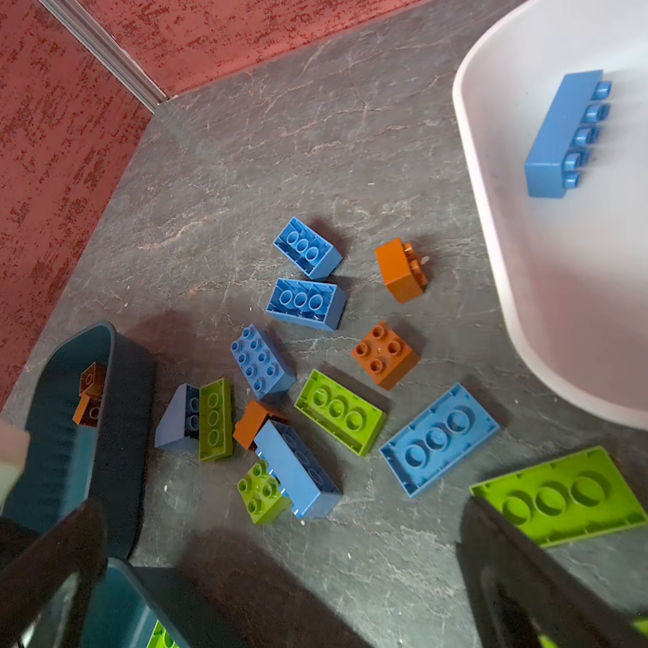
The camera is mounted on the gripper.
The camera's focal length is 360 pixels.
Length of the flat blue plate seen at (x=439, y=441) (longest side) (cm)? Digits only. 6.5
Give me the range from the camera to the flat green plate seen at (x=560, y=497). (Unit: cm) Digits only. 17.5
Which is the far one, the flat blue plate seen at (x=439, y=441) or the loose legos? loose legos
